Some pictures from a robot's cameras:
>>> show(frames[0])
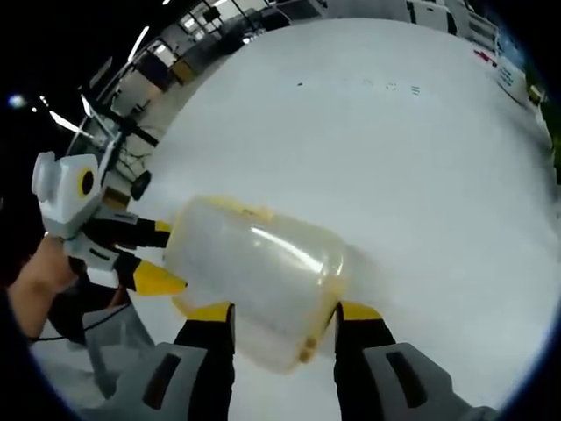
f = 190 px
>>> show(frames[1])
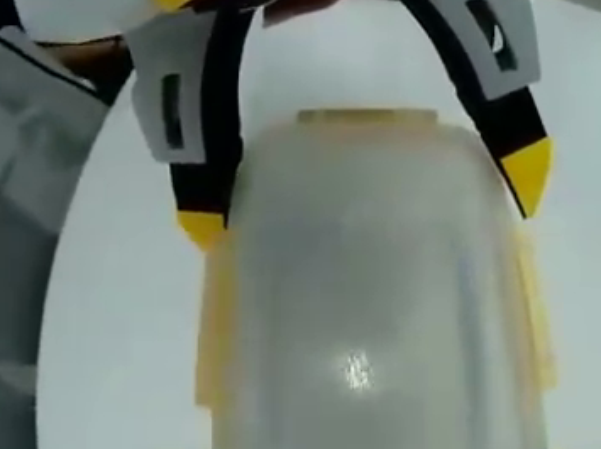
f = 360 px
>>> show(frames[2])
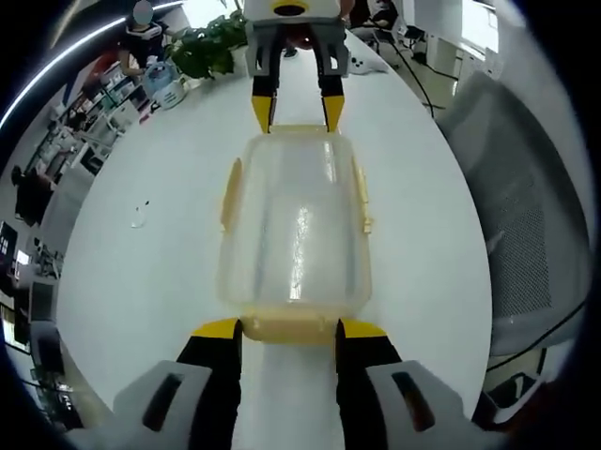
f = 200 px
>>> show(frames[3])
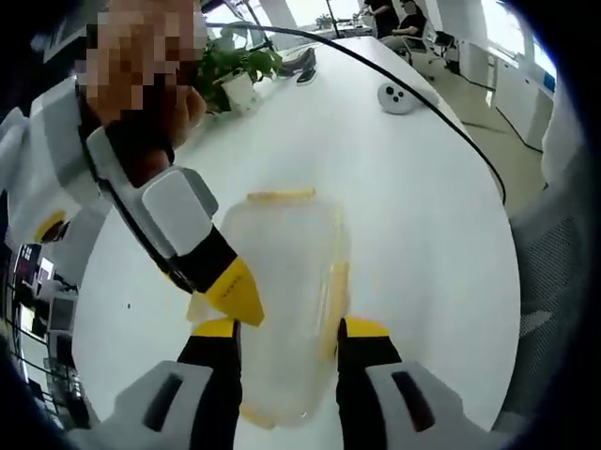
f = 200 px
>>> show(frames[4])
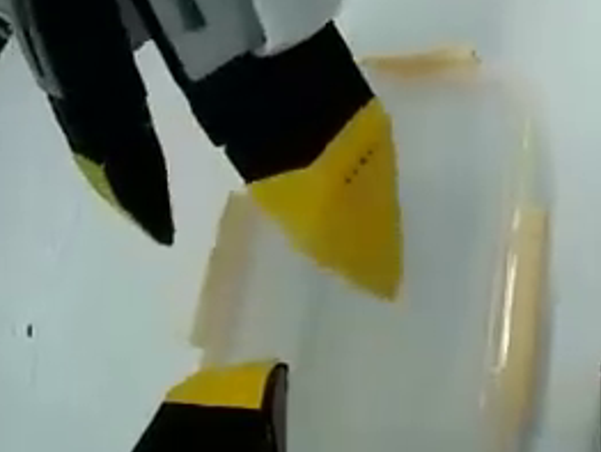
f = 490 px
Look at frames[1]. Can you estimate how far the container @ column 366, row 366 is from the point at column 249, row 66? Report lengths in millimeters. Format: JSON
{"estimate_mm": 274}
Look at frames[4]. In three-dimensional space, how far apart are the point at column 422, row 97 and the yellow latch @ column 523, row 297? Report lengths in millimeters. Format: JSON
{"estimate_mm": 124}
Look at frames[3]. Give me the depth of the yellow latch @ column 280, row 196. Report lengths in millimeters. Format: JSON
{"estimate_mm": 268}
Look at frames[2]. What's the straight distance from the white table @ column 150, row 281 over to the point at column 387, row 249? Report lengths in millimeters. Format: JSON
{"estimate_mm": 344}
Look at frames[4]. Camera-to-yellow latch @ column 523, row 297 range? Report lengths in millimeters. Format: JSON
{"estimate_mm": 190}
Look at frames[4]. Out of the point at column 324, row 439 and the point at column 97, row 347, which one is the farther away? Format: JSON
{"estimate": "point at column 97, row 347"}
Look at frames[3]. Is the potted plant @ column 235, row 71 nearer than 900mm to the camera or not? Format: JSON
{"estimate": true}
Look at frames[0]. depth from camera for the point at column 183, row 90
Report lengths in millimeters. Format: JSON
{"estimate_mm": 3099}
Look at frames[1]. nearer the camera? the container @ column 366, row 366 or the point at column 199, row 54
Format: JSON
{"estimate": "point at column 199, row 54"}
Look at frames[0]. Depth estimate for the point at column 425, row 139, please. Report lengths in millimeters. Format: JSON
{"estimate_mm": 164}
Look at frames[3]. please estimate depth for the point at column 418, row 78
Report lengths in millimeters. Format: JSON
{"estimate_mm": 358}
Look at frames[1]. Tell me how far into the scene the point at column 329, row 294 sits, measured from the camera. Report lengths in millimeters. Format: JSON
{"estimate_mm": 168}
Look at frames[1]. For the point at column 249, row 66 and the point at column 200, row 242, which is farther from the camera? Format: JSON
{"estimate": "point at column 249, row 66"}
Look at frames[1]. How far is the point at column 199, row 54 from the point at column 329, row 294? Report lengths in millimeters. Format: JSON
{"estimate_mm": 120}
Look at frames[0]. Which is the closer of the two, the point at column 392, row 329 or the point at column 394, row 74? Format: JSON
{"estimate": "point at column 392, row 329"}
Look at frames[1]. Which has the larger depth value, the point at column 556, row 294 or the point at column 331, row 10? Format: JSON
{"estimate": "point at column 331, row 10"}
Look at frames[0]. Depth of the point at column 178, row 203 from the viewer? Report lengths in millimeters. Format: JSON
{"estimate_mm": 321}
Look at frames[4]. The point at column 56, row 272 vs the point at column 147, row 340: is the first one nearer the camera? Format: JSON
{"estimate": false}
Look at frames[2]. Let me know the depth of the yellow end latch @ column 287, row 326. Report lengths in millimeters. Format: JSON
{"estimate_mm": 113}
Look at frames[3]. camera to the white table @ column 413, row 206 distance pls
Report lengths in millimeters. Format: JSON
{"estimate_mm": 201}
